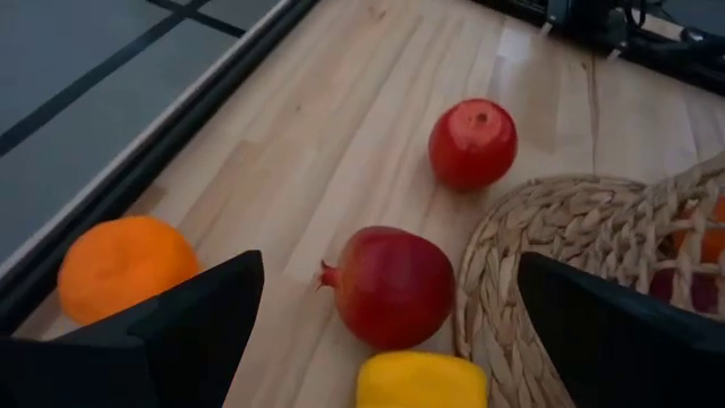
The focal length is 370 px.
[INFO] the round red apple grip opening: 7.6 cm.
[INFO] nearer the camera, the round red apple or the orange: The orange.
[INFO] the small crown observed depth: 23.5 cm.
